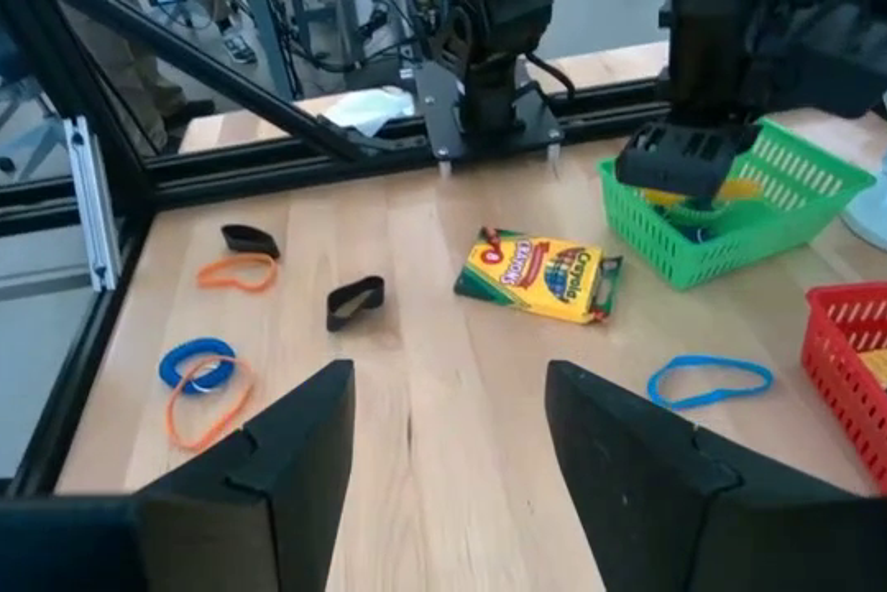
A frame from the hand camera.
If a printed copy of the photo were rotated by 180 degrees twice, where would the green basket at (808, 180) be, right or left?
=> right
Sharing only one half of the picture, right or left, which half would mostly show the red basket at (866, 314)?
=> right
